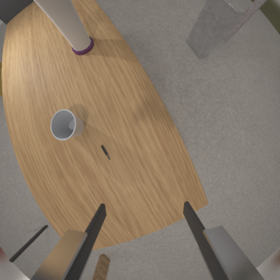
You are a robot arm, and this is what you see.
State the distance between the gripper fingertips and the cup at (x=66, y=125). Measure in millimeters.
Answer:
The gap between the jaw tips and the cup at (x=66, y=125) is about 393 mm.
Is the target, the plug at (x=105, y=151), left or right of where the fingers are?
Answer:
The side of the gripper that the plug at (x=105, y=151) is on is the left.
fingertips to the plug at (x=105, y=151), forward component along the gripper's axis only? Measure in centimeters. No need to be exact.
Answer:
Moving straight along its axis, the tool tip reaches the level of the plug at (x=105, y=151) after 29 cm.
